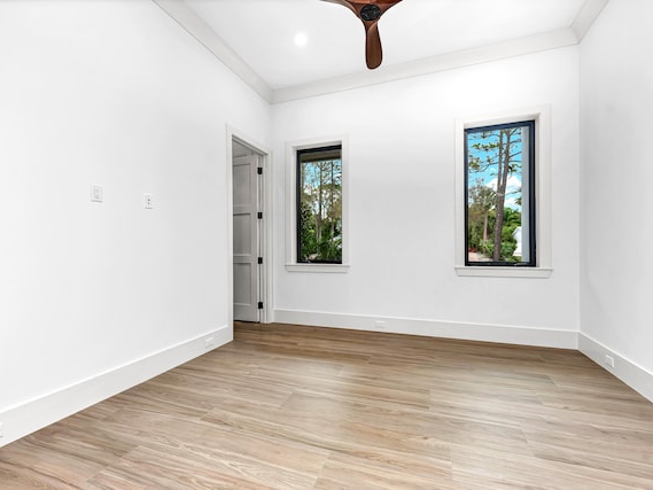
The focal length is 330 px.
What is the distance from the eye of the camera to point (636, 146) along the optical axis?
87.0 inches

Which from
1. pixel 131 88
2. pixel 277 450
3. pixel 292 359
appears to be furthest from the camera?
pixel 292 359

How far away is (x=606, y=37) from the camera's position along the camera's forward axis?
8.47 feet

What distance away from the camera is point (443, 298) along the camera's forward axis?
3.51 metres

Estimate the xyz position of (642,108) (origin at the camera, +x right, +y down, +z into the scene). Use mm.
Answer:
(2022, -875, 2139)

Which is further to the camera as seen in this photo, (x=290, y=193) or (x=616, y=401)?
(x=290, y=193)

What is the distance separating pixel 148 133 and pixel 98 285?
1145 millimetres

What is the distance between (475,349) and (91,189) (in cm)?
331

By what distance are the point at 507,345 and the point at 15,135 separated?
3962 mm

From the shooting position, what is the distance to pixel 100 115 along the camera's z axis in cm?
210

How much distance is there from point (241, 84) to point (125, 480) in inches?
139

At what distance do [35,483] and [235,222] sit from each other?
323 cm

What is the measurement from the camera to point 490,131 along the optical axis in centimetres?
351

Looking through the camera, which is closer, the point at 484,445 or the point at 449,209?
the point at 484,445

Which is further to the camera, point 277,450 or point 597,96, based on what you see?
point 597,96

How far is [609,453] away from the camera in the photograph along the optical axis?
60.2 inches

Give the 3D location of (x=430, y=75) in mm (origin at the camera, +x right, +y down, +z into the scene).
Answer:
(1119, -1820, 3564)

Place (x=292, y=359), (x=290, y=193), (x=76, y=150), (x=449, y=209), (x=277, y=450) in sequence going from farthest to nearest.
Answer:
1. (x=290, y=193)
2. (x=449, y=209)
3. (x=292, y=359)
4. (x=76, y=150)
5. (x=277, y=450)

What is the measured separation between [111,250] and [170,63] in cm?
159

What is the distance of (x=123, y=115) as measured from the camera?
226 cm

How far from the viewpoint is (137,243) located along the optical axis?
2358 mm

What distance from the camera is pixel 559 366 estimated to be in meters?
2.66

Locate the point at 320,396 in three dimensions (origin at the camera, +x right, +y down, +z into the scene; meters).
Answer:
(-0.04, 0.97, 2.13)
